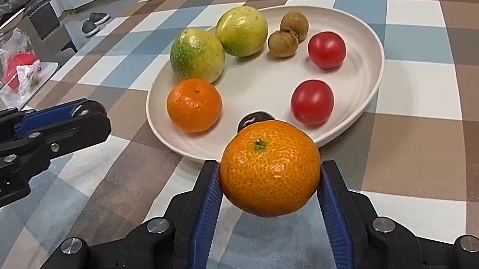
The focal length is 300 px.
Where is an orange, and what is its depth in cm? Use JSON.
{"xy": [269, 167], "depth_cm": 10.7}
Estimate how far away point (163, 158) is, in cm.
22.1
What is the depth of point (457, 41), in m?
0.241
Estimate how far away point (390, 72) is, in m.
0.231
